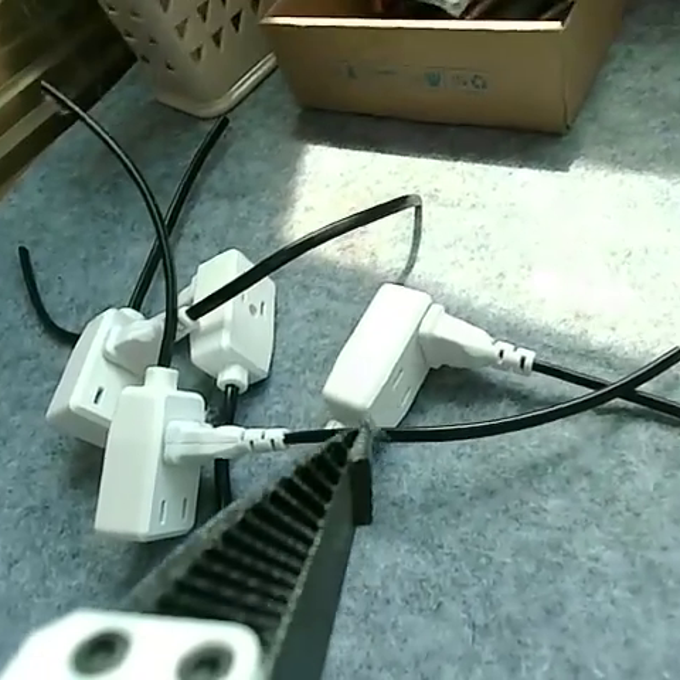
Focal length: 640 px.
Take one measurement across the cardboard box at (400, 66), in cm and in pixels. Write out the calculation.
True size ≈ 15.5 cm
Edge pixels: (279, 66), (601, 66)
Apparent size = 601 - 279 = 322 px
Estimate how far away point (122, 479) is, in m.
0.204
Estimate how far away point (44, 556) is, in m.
0.236
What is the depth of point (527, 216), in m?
0.261
